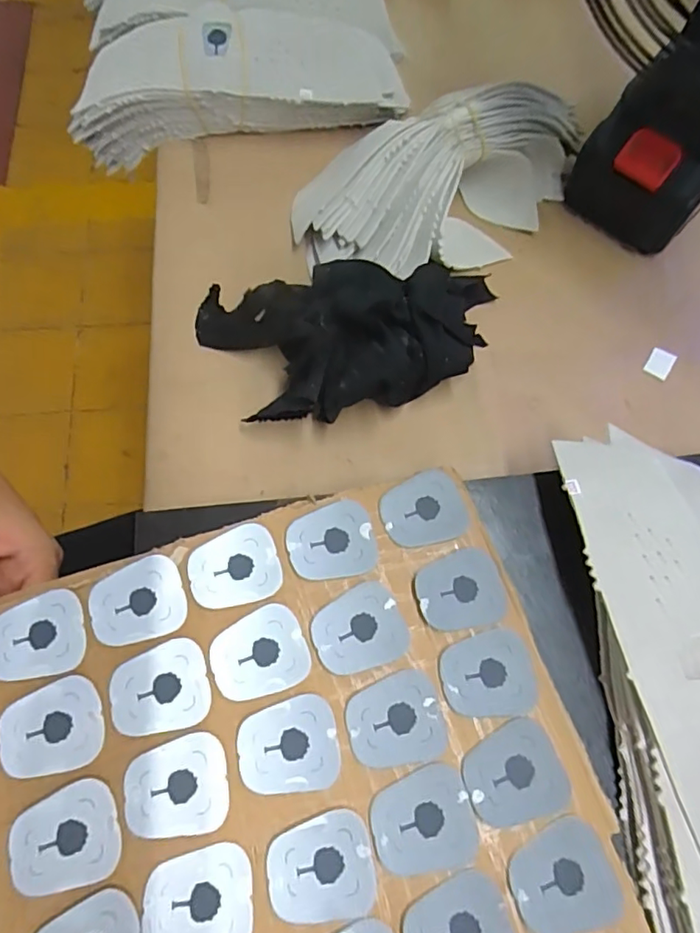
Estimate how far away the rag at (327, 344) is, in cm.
29.5
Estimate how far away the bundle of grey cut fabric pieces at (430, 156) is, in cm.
33.6
